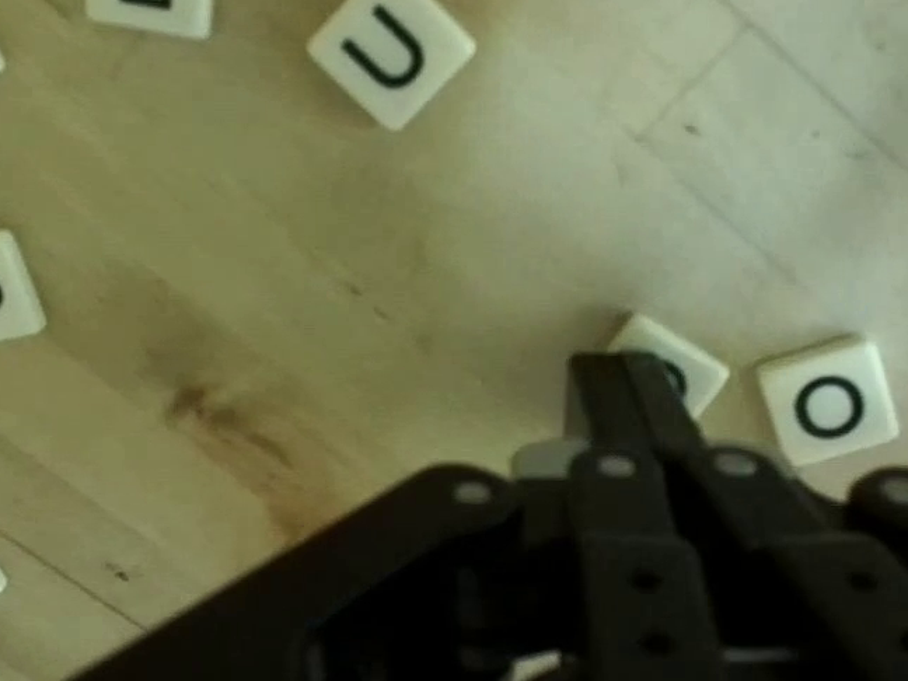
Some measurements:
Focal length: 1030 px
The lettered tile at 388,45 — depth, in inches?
Roughly 6.0 inches.
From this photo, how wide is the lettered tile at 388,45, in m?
Roughly 0.019 metres.
